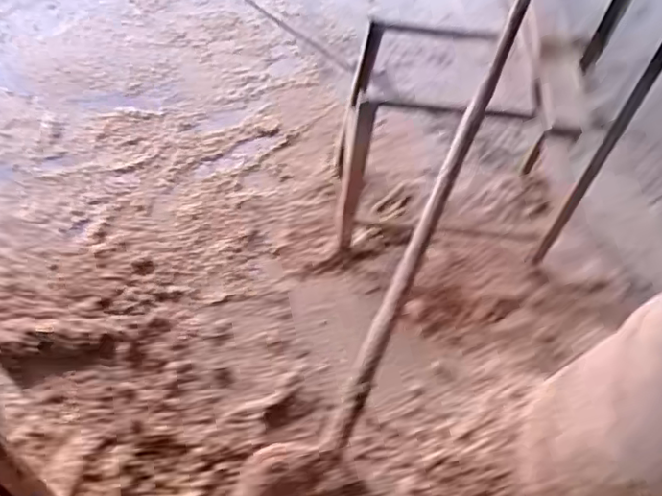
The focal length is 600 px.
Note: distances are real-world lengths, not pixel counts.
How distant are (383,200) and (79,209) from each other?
89.0cm

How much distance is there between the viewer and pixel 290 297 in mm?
1526

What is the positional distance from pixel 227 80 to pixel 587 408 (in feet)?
5.193

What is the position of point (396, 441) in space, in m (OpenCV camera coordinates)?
(0.139, 0.421, 1.312)

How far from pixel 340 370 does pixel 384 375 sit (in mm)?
104

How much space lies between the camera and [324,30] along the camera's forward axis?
2268mm

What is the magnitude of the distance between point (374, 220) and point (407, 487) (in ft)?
2.353

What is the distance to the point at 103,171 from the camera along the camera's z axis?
5.929 feet

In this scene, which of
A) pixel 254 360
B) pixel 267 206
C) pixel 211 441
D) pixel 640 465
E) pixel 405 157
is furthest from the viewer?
pixel 405 157

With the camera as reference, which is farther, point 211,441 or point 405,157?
point 405,157

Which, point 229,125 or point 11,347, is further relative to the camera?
point 229,125

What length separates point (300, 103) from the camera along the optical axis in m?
1.980

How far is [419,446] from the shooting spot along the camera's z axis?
130.5 centimetres

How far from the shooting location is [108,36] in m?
2.242

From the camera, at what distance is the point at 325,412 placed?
132.7 centimetres

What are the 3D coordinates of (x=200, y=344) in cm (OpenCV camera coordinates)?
(-31.7, 23.5, 142.6)

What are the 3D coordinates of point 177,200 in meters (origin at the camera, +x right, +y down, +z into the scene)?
(-0.452, -0.140, 1.713)

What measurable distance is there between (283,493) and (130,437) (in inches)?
17.90

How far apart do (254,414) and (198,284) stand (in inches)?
15.16

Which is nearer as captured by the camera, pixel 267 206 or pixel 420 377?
pixel 420 377

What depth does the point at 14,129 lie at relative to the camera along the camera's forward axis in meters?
1.910

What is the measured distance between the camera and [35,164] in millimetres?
1813

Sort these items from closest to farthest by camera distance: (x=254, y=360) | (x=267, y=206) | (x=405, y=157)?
(x=254, y=360), (x=267, y=206), (x=405, y=157)
